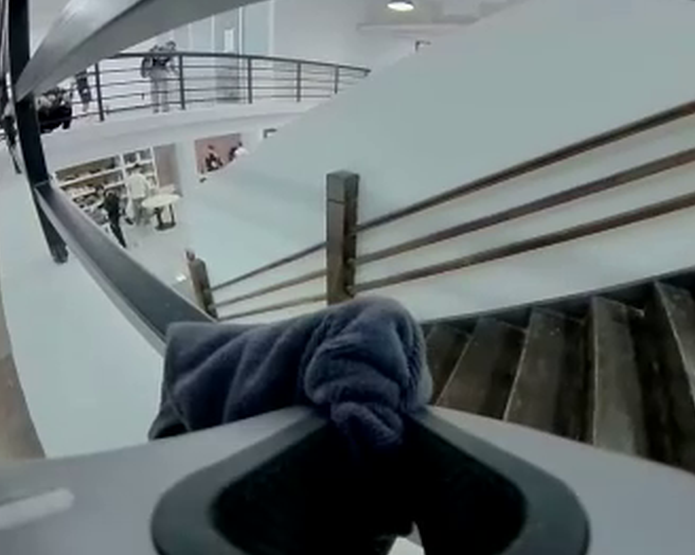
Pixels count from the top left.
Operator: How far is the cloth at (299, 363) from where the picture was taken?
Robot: I'd say 11.2 centimetres.
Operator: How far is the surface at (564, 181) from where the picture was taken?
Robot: I'd say 111.2 centimetres.
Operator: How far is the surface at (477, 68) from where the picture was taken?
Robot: I'd say 114.0 centimetres.
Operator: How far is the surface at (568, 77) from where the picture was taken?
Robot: I'd say 93.5 centimetres.
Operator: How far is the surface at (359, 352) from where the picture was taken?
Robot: I'd say 10.0 centimetres.
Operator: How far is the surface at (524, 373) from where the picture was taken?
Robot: I'd say 99.7 centimetres.
